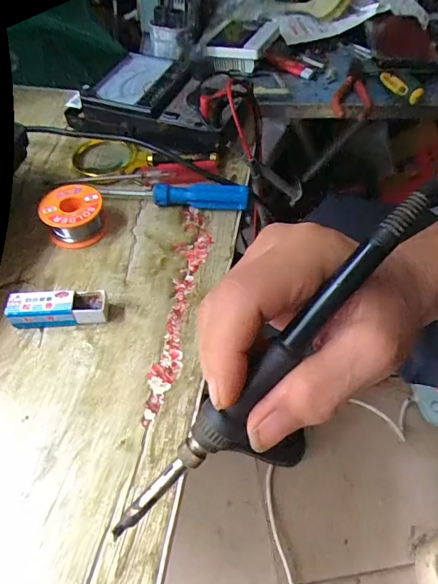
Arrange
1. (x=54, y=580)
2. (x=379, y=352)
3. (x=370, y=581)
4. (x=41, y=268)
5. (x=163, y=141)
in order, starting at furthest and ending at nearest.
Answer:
1. (x=370, y=581)
2. (x=163, y=141)
3. (x=41, y=268)
4. (x=54, y=580)
5. (x=379, y=352)

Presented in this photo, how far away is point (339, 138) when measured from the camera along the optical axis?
68.9 centimetres

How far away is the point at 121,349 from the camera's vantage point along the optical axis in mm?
311

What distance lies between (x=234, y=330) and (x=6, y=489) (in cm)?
19.7

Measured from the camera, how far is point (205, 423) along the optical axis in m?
0.181

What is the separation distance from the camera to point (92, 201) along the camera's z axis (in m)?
0.369

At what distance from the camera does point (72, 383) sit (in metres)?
0.296

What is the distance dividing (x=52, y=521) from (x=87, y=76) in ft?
1.954

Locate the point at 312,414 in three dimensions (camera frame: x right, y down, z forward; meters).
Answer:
(0.039, 0.051, 0.171)

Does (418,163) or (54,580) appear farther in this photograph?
(418,163)

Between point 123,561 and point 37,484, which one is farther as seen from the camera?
point 37,484

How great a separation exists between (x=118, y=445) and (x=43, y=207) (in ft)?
0.710

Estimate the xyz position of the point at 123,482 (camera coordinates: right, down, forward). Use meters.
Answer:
(-0.059, 0.118, 0.258)

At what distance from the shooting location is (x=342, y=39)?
634mm

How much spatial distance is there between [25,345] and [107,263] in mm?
95

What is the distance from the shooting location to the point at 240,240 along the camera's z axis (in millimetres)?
723

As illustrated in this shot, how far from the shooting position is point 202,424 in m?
0.182

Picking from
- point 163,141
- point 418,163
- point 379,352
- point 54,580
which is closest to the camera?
point 379,352

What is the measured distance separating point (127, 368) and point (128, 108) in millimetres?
283

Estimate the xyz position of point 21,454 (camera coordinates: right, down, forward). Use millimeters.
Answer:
(-128, 105, 267)

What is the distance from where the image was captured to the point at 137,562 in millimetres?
233

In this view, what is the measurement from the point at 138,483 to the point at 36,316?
0.143 meters
